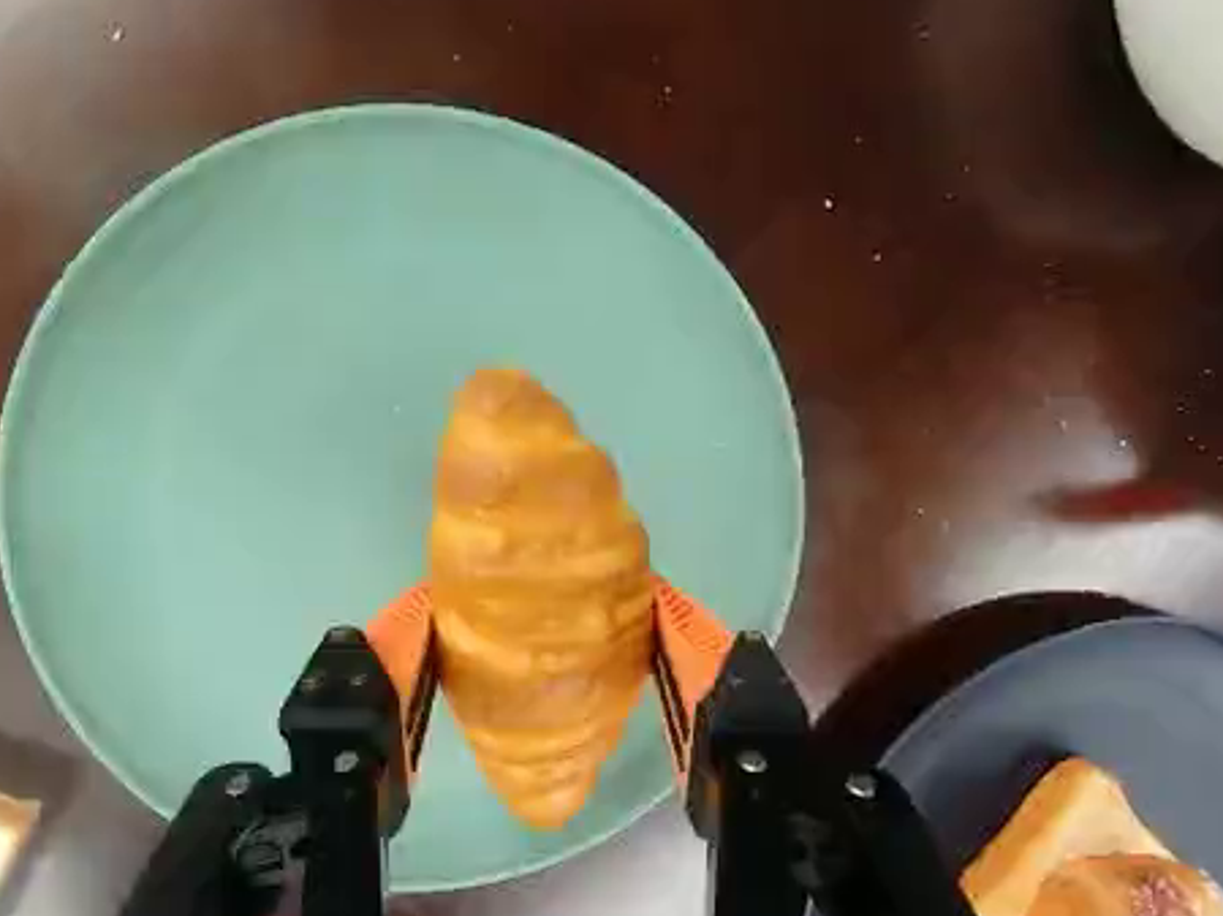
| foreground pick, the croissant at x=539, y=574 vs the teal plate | the croissant |
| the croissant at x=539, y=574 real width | 0.055 m |
